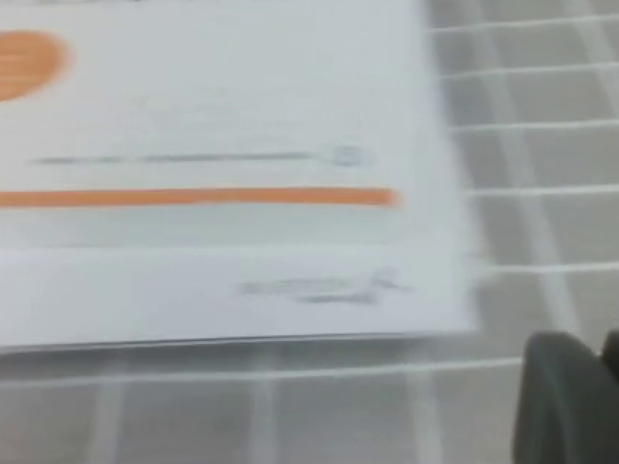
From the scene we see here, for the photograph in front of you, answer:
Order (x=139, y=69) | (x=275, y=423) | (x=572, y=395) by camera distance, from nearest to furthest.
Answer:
(x=572, y=395), (x=275, y=423), (x=139, y=69)

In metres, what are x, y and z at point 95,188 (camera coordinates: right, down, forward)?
(-0.069, -0.014, 0.284)

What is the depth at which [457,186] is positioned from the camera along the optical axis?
0.325m

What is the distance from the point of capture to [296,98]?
0.310 metres

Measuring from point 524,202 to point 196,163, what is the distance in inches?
4.62

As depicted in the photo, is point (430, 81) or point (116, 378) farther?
point (430, 81)

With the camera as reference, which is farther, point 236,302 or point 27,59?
point 27,59

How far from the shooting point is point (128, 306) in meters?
0.268

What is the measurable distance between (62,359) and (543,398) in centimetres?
20.7

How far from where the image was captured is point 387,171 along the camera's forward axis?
0.283 metres

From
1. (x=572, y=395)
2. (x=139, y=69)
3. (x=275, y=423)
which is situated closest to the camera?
(x=572, y=395)

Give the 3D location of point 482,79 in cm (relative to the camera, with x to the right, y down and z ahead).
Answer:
(7.1, -6.3, 37.2)

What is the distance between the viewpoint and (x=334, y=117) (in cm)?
30.2

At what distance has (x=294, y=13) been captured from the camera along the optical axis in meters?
0.348

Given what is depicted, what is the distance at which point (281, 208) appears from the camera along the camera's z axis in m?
0.275

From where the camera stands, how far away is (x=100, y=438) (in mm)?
259

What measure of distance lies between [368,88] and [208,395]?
0.398 feet

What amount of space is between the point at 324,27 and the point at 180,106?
68 millimetres

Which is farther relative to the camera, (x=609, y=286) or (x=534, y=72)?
(x=534, y=72)

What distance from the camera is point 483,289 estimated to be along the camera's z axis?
29.2 centimetres

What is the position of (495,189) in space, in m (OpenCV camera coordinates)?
(0.067, -0.015, 0.325)

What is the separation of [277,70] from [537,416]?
23.2 cm

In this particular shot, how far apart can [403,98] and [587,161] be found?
7.5cm
